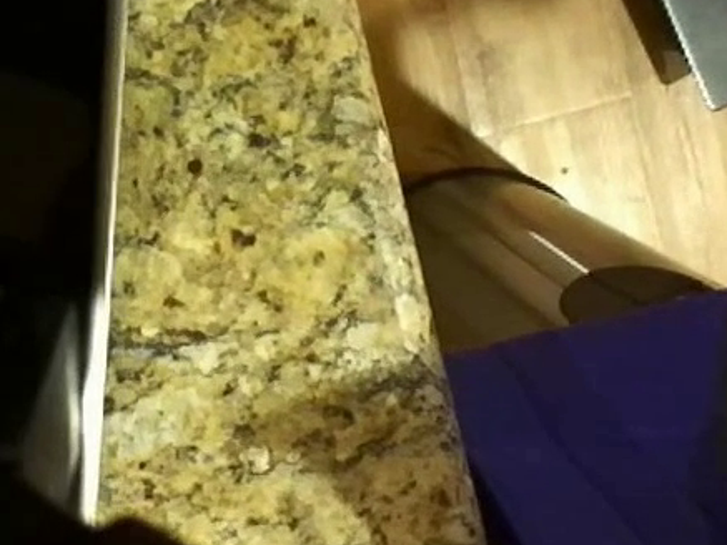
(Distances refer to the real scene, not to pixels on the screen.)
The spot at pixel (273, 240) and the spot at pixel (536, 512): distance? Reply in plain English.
17.9 cm
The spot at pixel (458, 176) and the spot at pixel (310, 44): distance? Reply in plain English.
91.6 cm
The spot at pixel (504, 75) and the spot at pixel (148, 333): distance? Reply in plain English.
94.6 cm
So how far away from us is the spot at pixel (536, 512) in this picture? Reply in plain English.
Roughly 54.2 cm.
